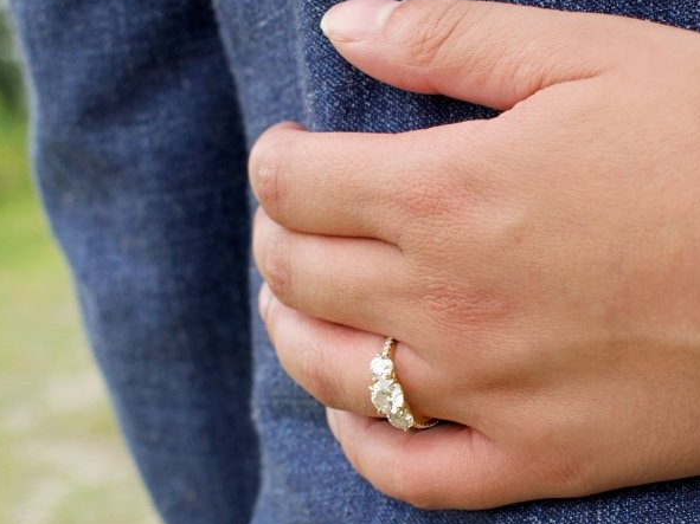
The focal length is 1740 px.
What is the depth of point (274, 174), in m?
0.40
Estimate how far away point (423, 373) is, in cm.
38.4
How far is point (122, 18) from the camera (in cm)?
49.3
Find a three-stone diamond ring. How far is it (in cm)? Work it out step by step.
Location: (392, 393)
Edge pixels: (377, 355), (409, 428)
Apparent span = √((409 − 377)² + (428 − 355)²) = 80 px
Real span ≈ 1.8 cm
Distance = focal length × real span ÷ apparent span = 1740 × 1.8 ÷ 80 = 39.1 cm
